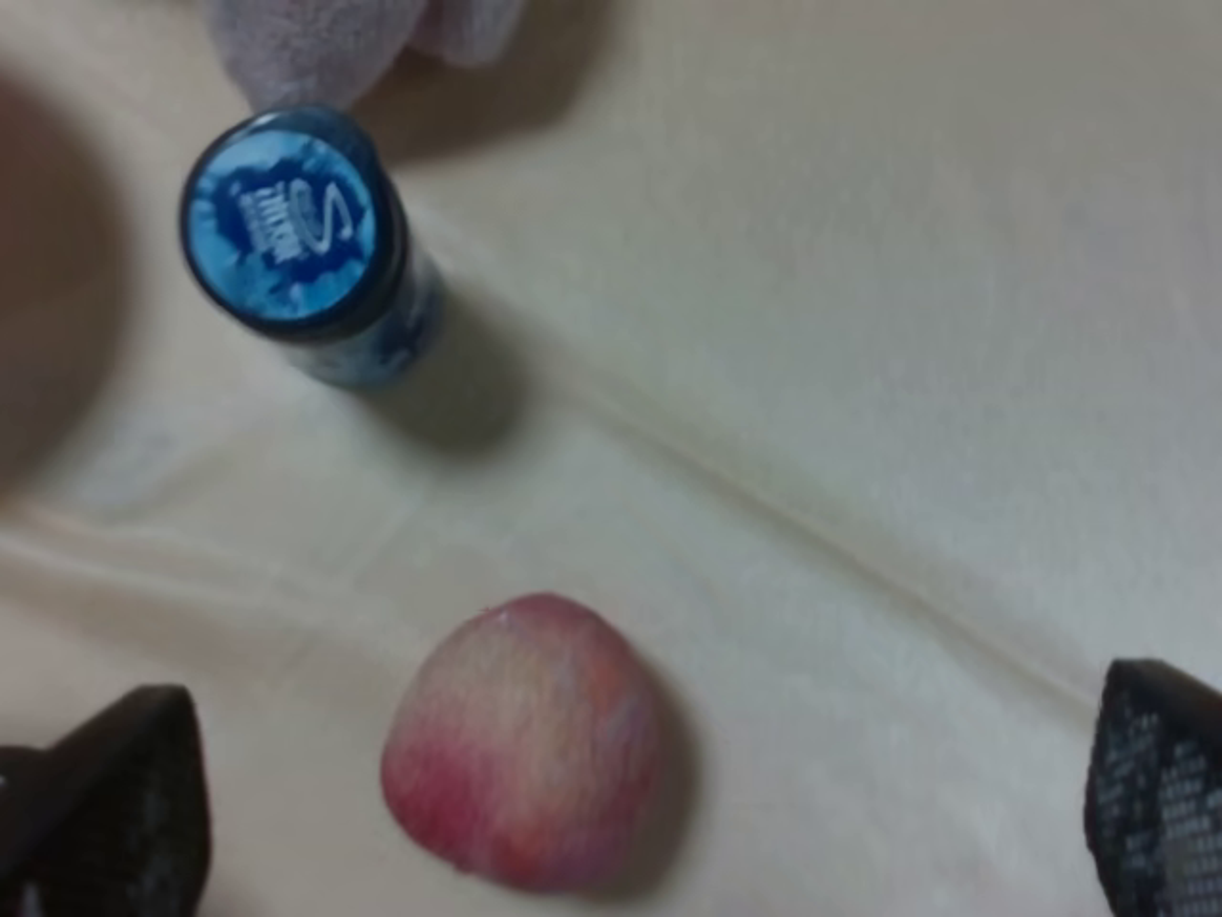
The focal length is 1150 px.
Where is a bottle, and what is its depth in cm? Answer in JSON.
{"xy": [298, 232], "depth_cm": 25.2}
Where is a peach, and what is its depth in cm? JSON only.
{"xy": [526, 742], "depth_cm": 26.4}
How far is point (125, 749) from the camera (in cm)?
10.4
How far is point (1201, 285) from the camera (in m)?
0.351
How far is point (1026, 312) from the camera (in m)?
0.347
